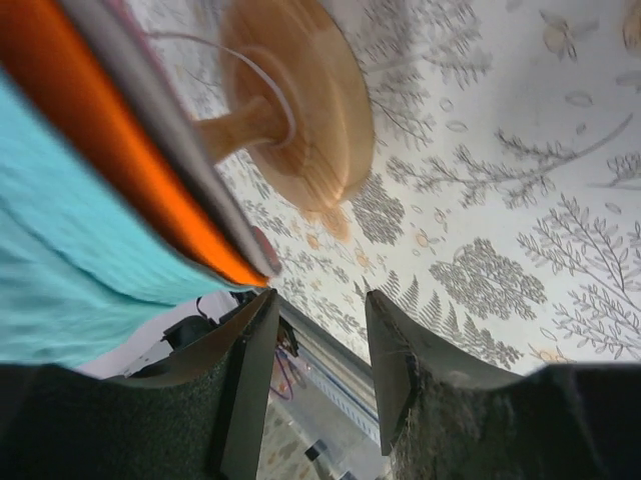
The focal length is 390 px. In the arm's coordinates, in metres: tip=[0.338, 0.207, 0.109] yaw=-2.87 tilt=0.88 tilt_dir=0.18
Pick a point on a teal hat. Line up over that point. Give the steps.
Teal hat: pixel (80, 251)
Where the gripper would land: (484, 185)
Offset right in the image ≈ -0.087 m
Offset up in the image ≈ -0.004 m
Image right, in the arm's axes = (cos(yaw), sin(yaw)) = (cos(-2.87), sin(-2.87)) = (-0.963, -0.268)
Image up, in the arm's axes = (-sin(yaw), cos(yaw)) = (0.268, -0.963)
Move = offset right * image right + offset up * image up = -0.087 * (-0.963, -0.268) + (-0.004) * (0.268, -0.963) = (0.083, 0.027) m
Goal = tip + move = (0.338, 0.207) + (0.083, 0.027) = (0.421, 0.234) m
Distance to move = sqrt(0.083^2 + 0.027^2) = 0.087 m
Lined up before the move (within 0.02 m)? 0.087 >= 0.02, so no
